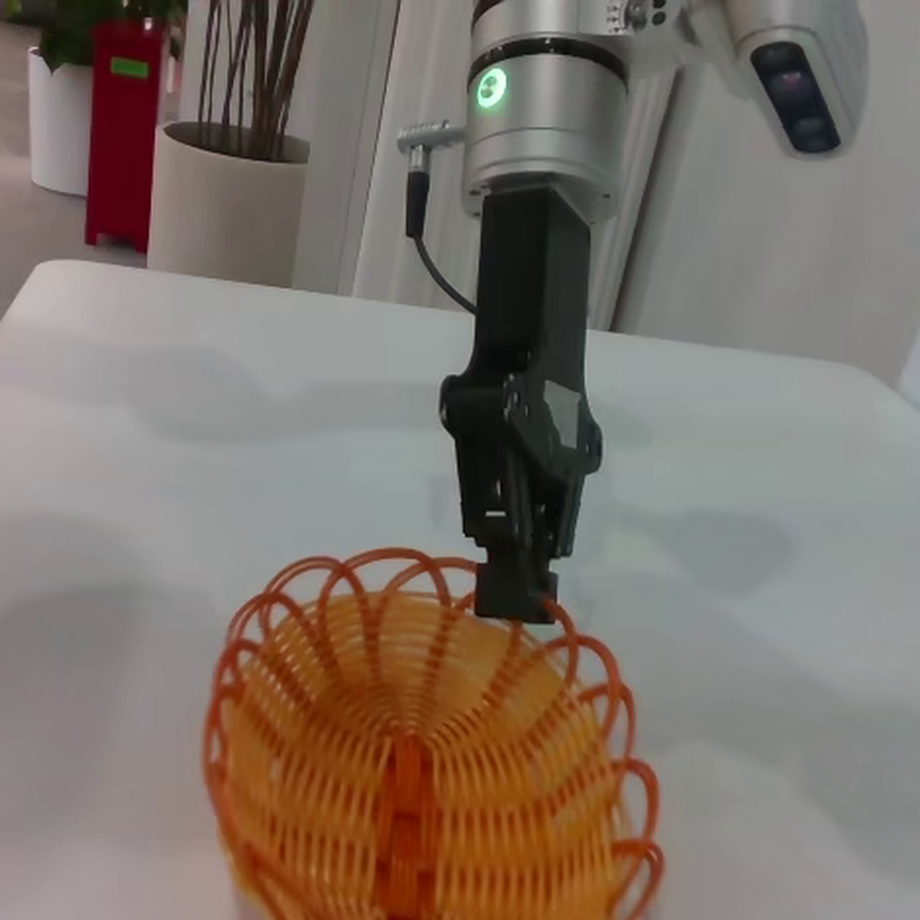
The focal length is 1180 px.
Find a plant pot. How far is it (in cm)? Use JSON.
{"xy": [226, 214], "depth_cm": 213.7}
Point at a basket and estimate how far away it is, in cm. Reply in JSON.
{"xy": [426, 775], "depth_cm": 37.4}
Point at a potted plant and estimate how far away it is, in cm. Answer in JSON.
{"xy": [230, 171], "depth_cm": 209.9}
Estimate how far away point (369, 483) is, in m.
0.57
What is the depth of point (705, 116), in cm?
154.6
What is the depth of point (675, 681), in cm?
45.9
